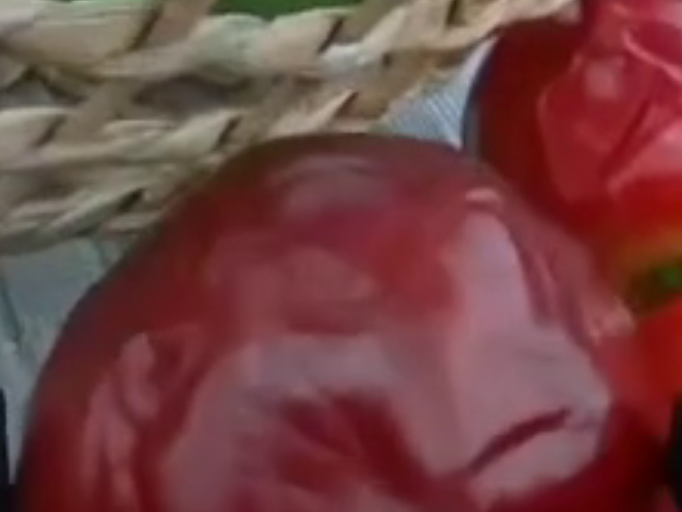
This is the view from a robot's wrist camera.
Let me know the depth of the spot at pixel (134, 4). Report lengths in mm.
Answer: 114 mm
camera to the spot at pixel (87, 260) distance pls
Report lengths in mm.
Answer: 180 mm
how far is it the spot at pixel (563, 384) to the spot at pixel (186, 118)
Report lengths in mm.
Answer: 69 mm
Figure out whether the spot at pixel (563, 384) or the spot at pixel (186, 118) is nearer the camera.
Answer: the spot at pixel (563, 384)
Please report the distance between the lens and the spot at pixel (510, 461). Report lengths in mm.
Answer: 90 mm
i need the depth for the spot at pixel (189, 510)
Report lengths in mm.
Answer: 83 mm
